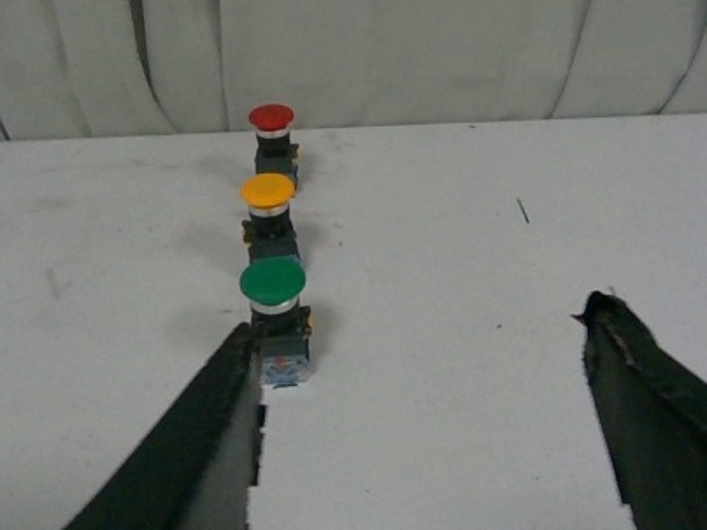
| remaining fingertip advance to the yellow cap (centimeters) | 34.1 |
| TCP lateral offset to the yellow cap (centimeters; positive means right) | -5.7 |
